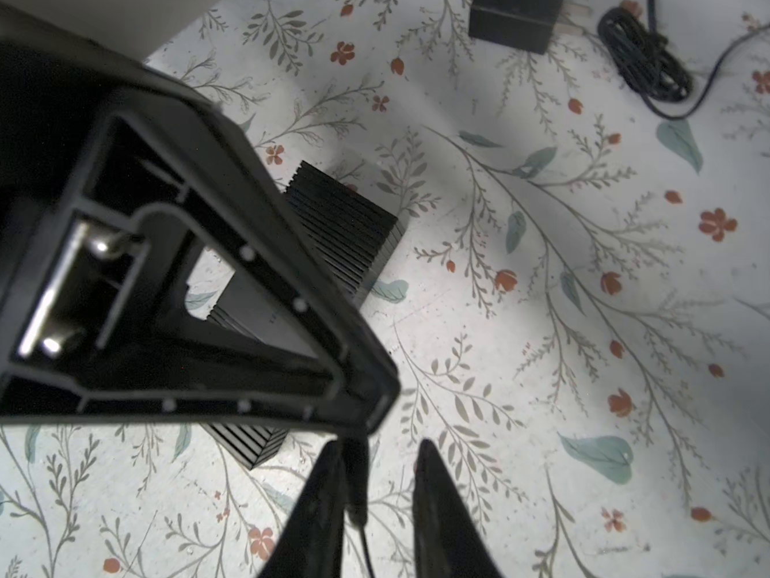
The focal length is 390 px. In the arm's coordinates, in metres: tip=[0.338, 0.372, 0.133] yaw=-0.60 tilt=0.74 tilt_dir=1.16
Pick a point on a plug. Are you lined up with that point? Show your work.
Plug: at (518, 9)
Where the gripper would land if lowered straight down: (414, 399)
Gap right in the image ~ 0.066 m
Gap up in the image ~ 0.196 m
Image right, in the arm's axes = (cos(yaw), sin(yaw)) = (cos(-0.60), sin(-0.60)) = (0.825, -0.565)
Image up, in the arm's axes = (-sin(yaw), cos(yaw)) = (0.565, 0.825)
Move = gap right * image right + gap up * image up = 0.066 * (0.825, -0.565) + 0.196 * (0.565, 0.825) = (0.165, 0.124) m
New position = tip + move = (0.338, 0.372) + (0.165, 0.124) = (0.503, 0.496) m
Length of the move = sqrt(0.165**2 + 0.124**2) = 0.206 m
Lined up (within 0.02 m)? 0.206 >= 0.02, so no
